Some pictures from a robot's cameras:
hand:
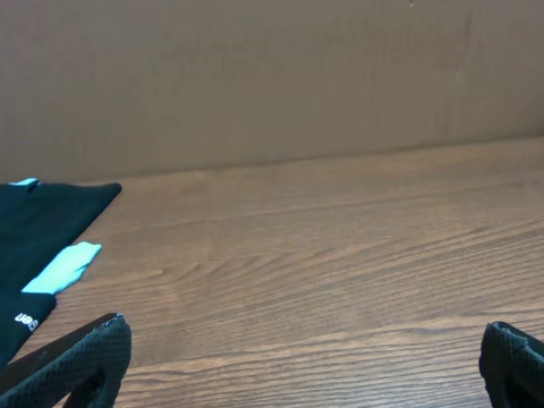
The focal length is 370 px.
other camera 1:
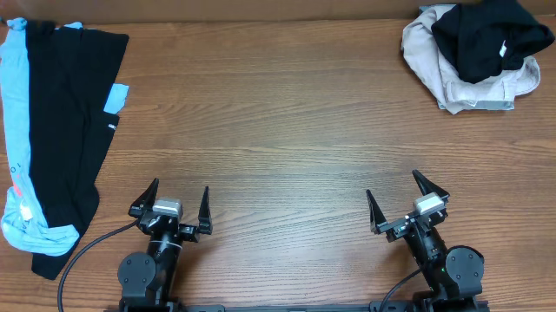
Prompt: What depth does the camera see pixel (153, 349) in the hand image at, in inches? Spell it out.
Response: twelve inches

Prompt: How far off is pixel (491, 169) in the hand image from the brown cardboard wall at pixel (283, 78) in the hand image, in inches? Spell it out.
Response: fourteen inches

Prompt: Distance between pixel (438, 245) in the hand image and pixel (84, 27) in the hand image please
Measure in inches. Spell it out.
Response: twenty-one inches

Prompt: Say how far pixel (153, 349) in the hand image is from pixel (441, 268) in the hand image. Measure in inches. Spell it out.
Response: eleven inches

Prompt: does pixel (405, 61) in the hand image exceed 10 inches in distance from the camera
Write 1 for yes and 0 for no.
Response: 1

